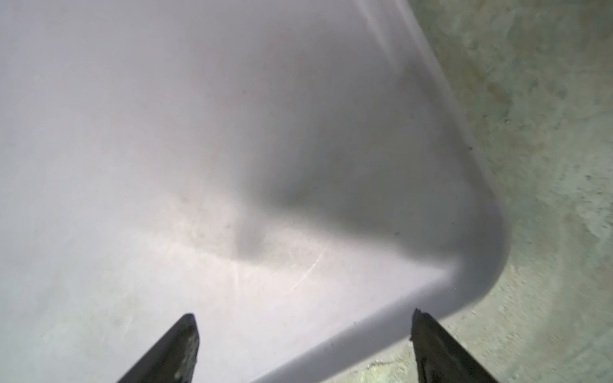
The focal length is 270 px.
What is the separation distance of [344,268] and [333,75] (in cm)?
7.4

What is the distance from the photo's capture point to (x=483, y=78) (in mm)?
94

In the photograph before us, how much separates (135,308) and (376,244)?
0.113 m

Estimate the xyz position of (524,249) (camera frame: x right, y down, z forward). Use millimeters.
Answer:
(89, 22, 115)

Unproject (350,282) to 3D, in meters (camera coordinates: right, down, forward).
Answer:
(0.019, 0.037, 0.122)

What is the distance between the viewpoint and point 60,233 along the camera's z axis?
0.116m

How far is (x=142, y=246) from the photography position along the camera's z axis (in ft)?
0.387

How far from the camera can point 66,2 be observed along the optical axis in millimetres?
87

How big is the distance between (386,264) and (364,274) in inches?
0.40

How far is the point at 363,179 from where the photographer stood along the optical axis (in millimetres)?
107

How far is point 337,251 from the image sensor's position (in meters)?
0.118

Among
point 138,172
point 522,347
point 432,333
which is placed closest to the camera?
point 432,333

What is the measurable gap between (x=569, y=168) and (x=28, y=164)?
209 mm

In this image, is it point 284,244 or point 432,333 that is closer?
point 432,333

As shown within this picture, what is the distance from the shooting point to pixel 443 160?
10.4 cm

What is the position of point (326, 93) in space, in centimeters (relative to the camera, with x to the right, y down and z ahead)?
(0.7, -3.3, 9.6)

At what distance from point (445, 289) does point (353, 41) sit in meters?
0.103

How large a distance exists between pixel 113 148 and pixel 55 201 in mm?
35

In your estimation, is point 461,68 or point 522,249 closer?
point 461,68

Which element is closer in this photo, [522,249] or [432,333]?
[432,333]

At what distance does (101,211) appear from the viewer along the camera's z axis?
11.2cm

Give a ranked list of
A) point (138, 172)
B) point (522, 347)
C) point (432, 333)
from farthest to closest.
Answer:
point (522, 347) > point (138, 172) > point (432, 333)

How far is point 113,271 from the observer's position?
12.3 cm
